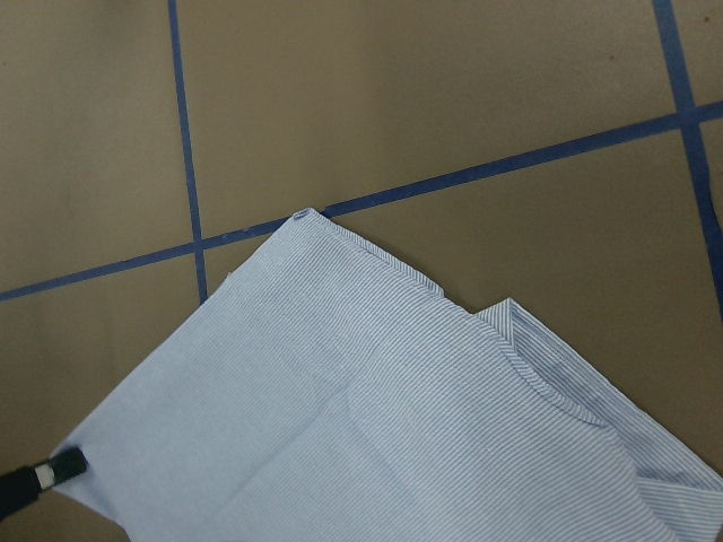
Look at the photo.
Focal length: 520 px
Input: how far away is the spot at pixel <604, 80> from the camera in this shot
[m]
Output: Around 0.340 m.
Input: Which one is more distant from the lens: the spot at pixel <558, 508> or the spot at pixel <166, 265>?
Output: I'd go with the spot at pixel <166, 265>.
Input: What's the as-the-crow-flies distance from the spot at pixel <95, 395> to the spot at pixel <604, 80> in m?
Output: About 0.528 m.
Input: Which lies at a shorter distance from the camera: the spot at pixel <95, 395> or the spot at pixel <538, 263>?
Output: The spot at pixel <538, 263>, by the look of it.
